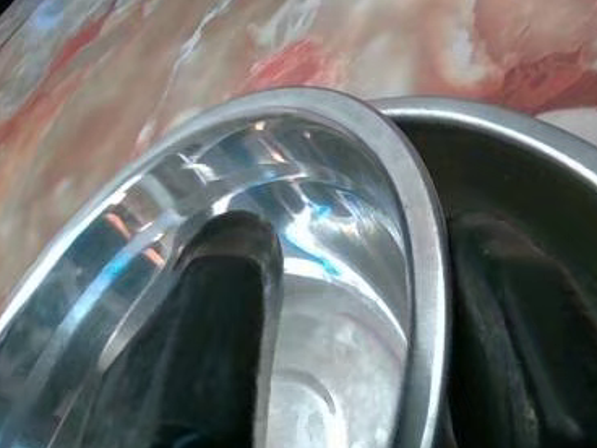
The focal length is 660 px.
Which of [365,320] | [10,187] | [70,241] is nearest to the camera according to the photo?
[365,320]

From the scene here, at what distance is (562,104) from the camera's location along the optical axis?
0.17 metres

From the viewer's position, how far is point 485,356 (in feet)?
0.24

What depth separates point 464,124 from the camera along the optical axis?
5.73 inches

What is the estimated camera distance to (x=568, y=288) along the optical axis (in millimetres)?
78

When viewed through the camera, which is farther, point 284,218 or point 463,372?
point 284,218

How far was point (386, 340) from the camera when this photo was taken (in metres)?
0.14

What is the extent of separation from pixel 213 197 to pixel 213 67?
0.16 metres

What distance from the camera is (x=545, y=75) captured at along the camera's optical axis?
178 millimetres

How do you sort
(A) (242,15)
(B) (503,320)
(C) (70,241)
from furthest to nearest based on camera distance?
(A) (242,15) → (C) (70,241) → (B) (503,320)

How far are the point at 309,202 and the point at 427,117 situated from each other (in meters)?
0.04

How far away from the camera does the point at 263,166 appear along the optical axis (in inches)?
5.93

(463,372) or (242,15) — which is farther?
(242,15)

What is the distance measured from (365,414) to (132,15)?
36.4 centimetres

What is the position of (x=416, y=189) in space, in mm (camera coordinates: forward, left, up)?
(101, -18, 5)

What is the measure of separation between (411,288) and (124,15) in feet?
1.34

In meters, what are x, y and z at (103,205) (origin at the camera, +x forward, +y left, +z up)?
(0.176, 0.053, 0.005)

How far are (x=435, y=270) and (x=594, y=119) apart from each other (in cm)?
9.8

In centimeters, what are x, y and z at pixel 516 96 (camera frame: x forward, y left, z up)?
(18.1, -6.1, 3.5)

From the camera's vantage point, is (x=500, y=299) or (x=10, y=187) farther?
(x=10, y=187)

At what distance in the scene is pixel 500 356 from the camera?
7.0 cm

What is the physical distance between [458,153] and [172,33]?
0.843 feet

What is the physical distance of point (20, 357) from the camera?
0.592 feet
